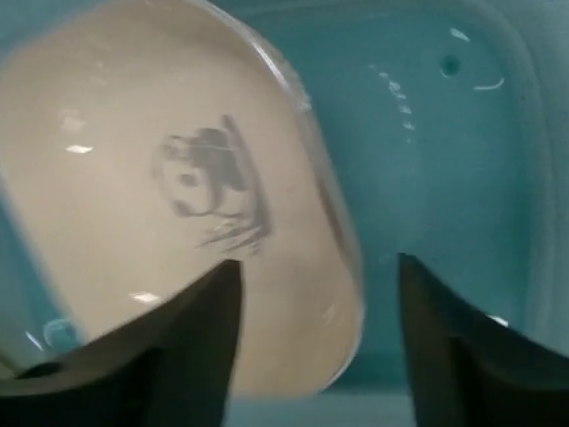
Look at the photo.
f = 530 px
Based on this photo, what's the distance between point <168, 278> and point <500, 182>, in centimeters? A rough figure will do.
15 centimetres
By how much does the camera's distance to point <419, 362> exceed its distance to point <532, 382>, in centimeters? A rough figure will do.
4 centimetres
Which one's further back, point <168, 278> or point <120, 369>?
point <168, 278>
